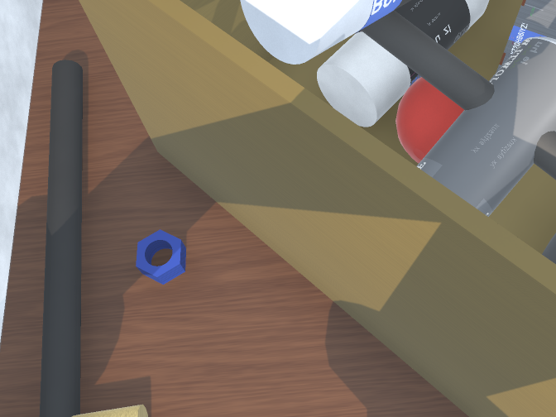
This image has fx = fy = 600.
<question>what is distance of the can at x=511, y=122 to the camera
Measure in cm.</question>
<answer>34.6 centimetres</answer>
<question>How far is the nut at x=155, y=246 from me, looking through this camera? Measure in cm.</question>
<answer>44.6 centimetres</answer>
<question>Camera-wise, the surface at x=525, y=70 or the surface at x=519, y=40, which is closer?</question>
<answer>The surface at x=525, y=70</answer>
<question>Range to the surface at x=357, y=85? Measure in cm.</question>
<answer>43.5 centimetres</answer>
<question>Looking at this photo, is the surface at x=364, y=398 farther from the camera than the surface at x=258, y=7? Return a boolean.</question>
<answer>True</answer>
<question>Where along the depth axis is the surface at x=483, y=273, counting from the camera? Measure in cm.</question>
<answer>22.1 centimetres</answer>
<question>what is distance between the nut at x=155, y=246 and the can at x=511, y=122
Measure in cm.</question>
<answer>25.8 centimetres</answer>
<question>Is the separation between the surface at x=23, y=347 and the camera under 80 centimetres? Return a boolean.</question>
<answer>True</answer>
